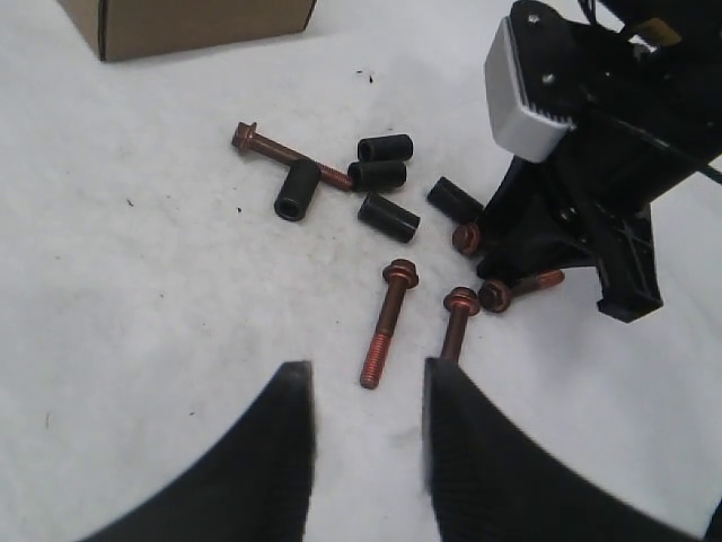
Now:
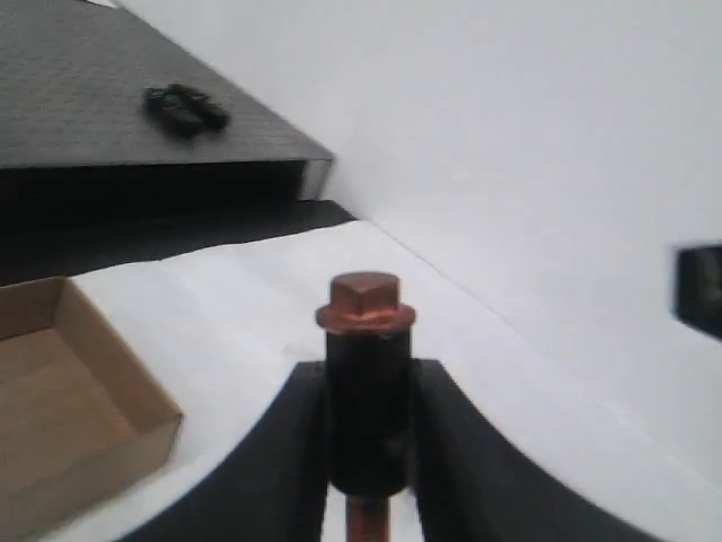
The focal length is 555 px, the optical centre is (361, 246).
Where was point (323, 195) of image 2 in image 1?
out of view
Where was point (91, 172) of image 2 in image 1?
out of view
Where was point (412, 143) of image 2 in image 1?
out of view
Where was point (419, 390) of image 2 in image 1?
on the gripper
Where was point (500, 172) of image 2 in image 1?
out of view
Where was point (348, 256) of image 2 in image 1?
out of view
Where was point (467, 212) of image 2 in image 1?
out of view
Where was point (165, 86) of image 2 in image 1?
out of view
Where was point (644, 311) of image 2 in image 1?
out of view
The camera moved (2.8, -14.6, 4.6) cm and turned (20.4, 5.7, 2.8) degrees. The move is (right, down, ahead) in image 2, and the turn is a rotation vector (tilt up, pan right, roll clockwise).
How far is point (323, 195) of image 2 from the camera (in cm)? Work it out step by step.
Match in image 1: out of view, so can't triangulate
Depth by eye ≈ 85.5 cm
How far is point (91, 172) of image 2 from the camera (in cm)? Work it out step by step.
Match in image 1: out of view, so can't triangulate
Depth by eye ≈ 53.9 cm
